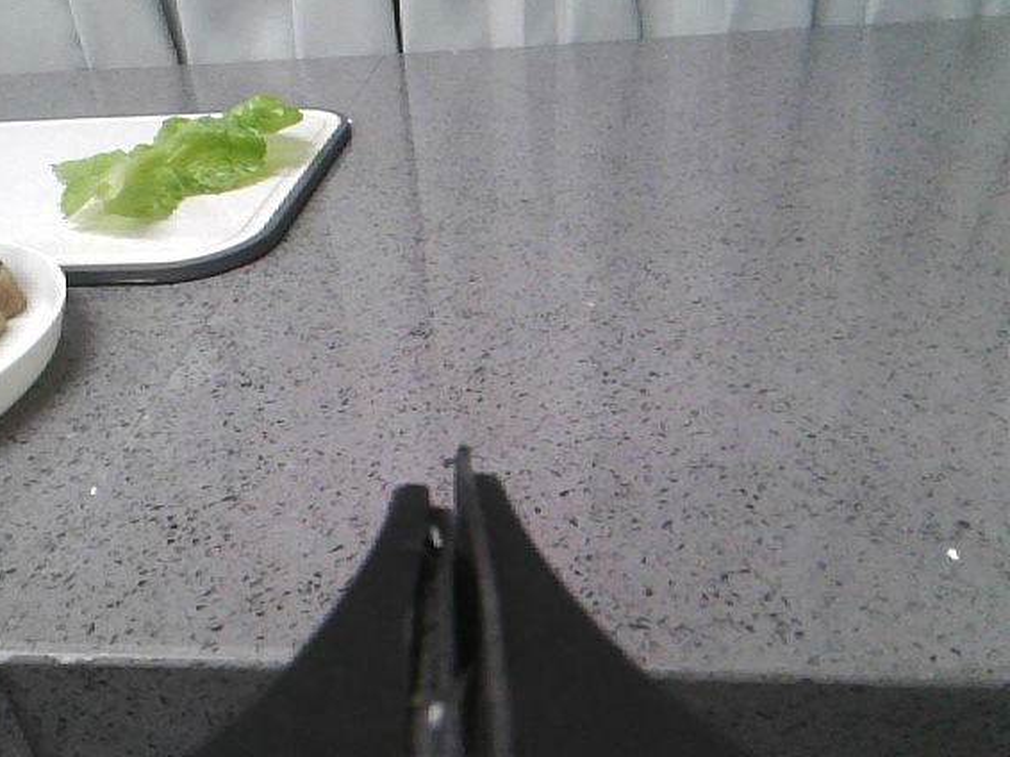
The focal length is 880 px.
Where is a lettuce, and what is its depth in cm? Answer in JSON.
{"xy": [198, 154], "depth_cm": 47.0}
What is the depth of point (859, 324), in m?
0.306
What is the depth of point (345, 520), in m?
0.237
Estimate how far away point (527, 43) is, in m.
0.742
